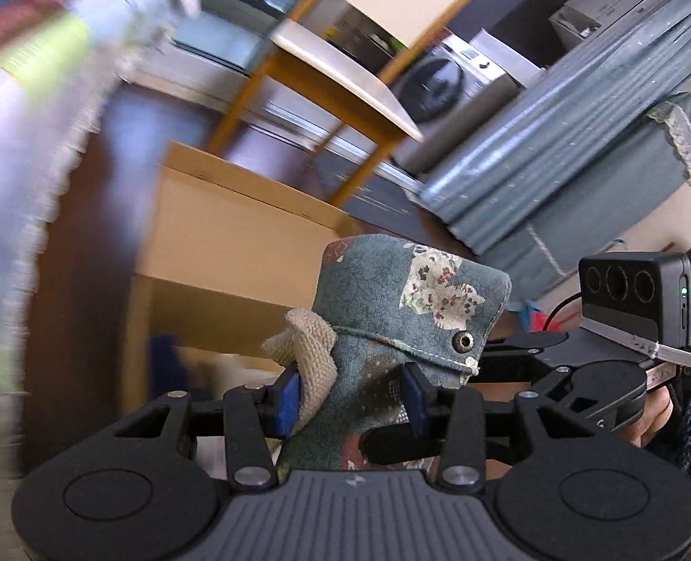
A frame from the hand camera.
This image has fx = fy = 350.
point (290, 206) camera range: 0.526 m
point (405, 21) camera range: 0.852 m
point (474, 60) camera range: 1.496 m
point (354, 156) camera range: 1.438 m
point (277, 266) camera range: 0.406 m
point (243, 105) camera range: 0.710 m
